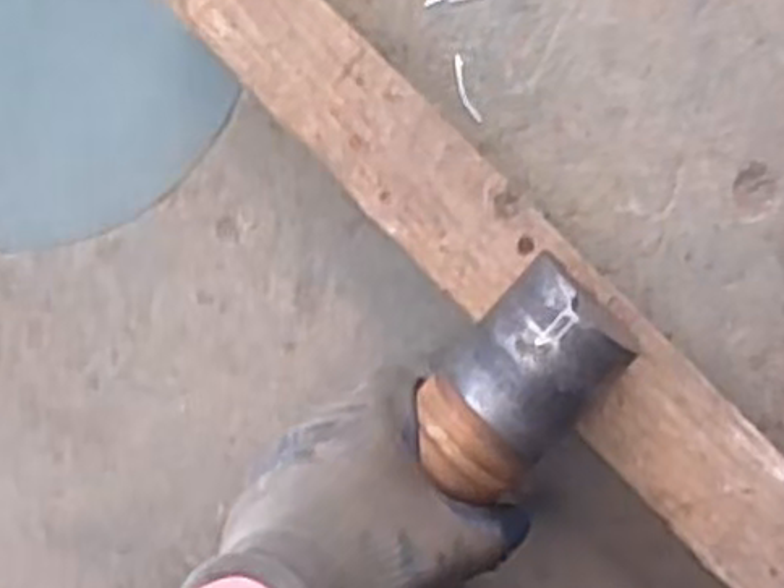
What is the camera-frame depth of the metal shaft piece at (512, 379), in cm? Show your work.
Edges: (596, 301), (431, 480)
True size parallel to the image plane ≈ 11.1 cm
Size in pixels = √((596 − 431)² + (480 − 301)²) = 243 px
Focal length ≈ 1140 px
Depth = focal length × true size ÷ size in pixels = 1140 × 11.1 ÷ 243 = 52.1 cm
